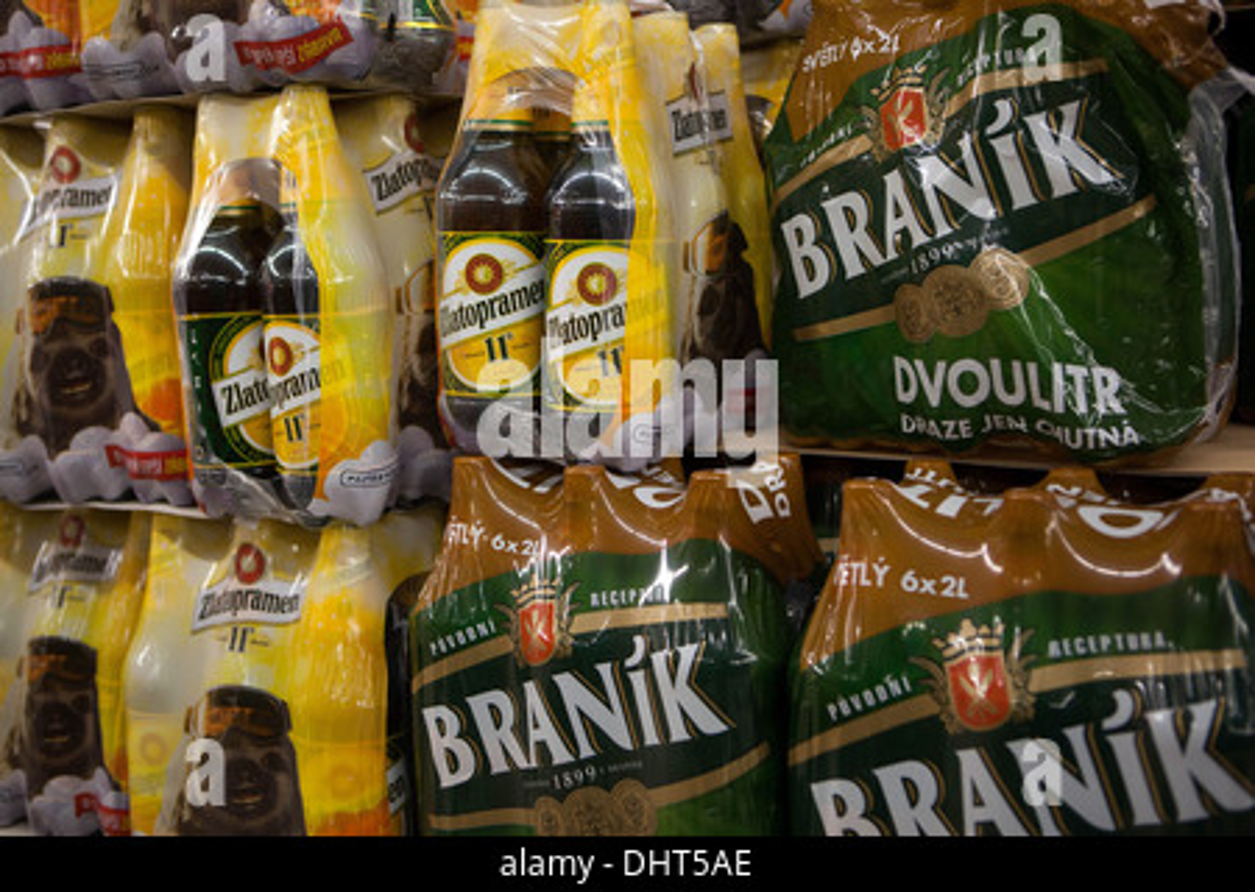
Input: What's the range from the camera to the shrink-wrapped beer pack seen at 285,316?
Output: I'd say 1.449 m.
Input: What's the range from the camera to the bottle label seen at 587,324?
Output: I'd say 1.349 m.
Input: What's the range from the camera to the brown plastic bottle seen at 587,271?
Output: I'd say 1.345 m.
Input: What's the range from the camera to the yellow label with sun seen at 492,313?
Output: I'd say 1.384 m.
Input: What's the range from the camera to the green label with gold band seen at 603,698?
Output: I'd say 1.304 m.
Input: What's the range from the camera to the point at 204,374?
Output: I'd say 1.492 m.
